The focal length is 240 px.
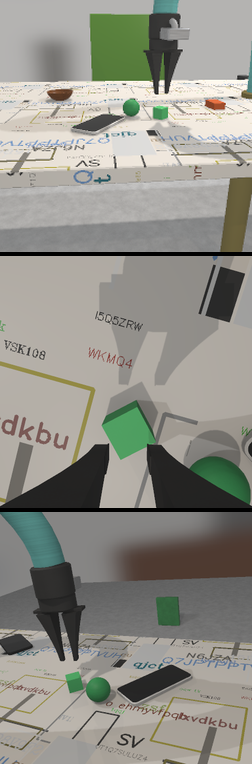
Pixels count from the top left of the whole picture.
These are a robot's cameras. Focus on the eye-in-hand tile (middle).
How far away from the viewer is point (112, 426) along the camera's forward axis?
0.170m

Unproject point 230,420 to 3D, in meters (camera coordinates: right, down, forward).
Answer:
(0.087, 0.032, 0.197)

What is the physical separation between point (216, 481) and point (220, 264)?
16.1 centimetres

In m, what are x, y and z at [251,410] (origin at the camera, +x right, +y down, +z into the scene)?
(0.103, 0.023, 0.195)

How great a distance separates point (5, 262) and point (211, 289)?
0.165 m

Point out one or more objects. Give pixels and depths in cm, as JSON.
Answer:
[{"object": "ball", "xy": [223, 476], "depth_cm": 16.2}, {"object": "block", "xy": [128, 429], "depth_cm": 17.0}]

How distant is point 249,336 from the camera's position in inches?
7.46

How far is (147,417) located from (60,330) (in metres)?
0.101

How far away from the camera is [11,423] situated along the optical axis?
20.1cm

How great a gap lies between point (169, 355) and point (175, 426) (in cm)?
6.0

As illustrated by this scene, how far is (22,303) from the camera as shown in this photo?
7.53 inches

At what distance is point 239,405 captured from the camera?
0.640 feet

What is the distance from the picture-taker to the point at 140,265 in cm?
18.6

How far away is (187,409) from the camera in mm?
197

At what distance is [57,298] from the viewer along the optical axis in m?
0.190
